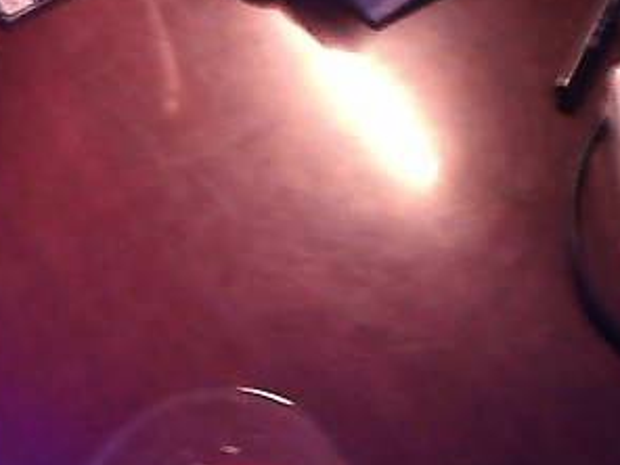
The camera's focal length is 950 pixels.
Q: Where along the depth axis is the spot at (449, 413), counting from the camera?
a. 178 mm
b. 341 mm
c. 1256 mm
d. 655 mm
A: b
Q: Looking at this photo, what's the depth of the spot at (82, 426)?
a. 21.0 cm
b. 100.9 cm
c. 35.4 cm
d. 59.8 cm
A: c
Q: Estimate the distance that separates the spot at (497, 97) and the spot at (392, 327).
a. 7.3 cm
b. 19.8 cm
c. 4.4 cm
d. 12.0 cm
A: d
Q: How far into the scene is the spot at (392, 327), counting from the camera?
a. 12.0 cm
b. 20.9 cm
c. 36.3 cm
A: c
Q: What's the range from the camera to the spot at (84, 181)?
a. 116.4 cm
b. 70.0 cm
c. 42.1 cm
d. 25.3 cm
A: c
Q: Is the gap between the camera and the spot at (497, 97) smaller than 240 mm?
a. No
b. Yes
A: a
